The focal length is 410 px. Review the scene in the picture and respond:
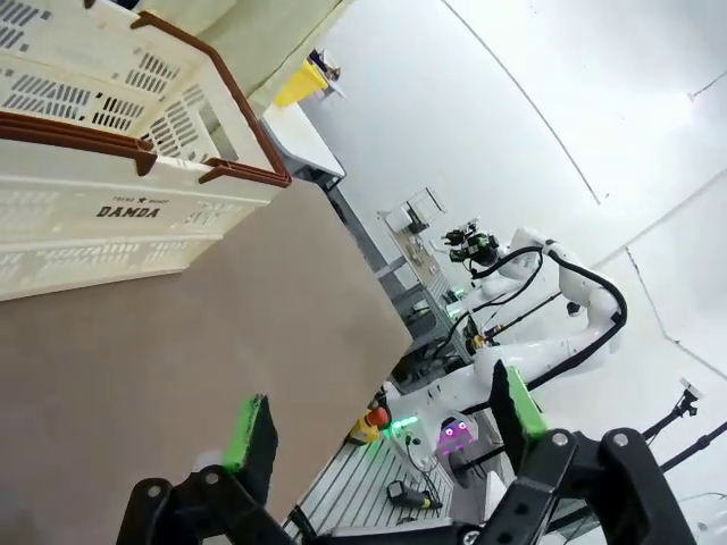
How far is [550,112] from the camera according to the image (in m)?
3.84

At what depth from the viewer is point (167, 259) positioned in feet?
1.50

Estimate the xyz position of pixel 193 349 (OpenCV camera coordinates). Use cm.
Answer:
(-21.2, 8.7, 48.1)

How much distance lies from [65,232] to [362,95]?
4.65 m

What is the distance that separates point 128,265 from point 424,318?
110.97 inches

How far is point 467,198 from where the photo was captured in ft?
14.39

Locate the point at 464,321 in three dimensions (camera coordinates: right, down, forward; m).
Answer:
(0.712, 0.305, 2.860)

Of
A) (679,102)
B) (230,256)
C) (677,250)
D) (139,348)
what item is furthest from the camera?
(677,250)

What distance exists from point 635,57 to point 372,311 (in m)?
4.40

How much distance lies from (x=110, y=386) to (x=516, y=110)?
4508mm

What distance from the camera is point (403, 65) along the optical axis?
4185mm

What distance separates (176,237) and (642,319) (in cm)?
500.1

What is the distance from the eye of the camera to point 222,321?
559 millimetres

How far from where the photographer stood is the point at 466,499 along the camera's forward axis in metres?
3.08

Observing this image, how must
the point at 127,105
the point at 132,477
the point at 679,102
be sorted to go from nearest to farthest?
1. the point at 132,477
2. the point at 127,105
3. the point at 679,102

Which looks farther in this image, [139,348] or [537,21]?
[537,21]

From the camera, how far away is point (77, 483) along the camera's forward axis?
25.8cm

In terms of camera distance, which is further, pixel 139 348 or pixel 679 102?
pixel 679 102

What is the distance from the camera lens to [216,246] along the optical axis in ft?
2.11

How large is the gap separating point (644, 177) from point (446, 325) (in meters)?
3.03

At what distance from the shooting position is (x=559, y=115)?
3.81 meters

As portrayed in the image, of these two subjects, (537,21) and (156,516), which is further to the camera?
(537,21)

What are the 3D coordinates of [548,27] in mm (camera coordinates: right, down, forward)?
(1985, -2701, 3552)
